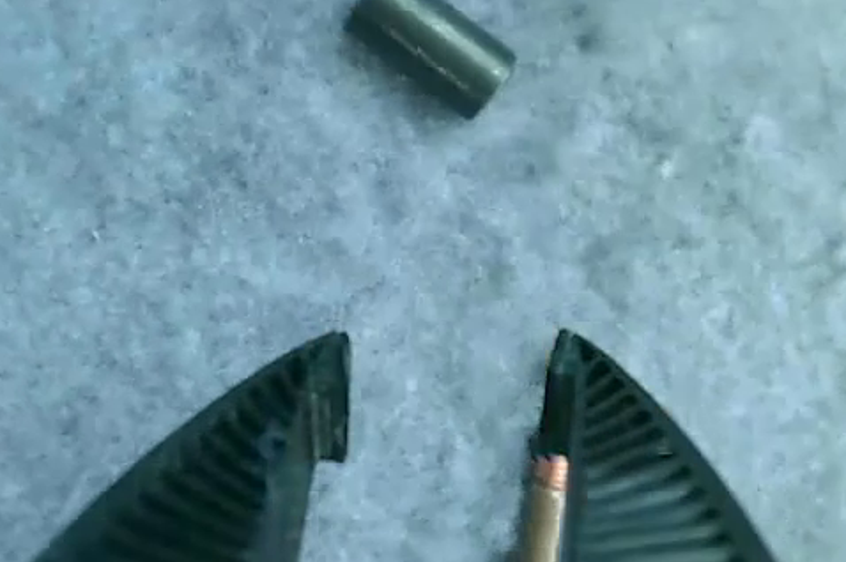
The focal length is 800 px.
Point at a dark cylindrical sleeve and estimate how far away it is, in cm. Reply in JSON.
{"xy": [429, 45], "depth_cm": 16.6}
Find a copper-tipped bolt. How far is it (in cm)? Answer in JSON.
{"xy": [540, 546], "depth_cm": 17.5}
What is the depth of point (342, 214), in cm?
17.7
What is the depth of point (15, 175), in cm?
16.9
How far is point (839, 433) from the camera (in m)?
0.193
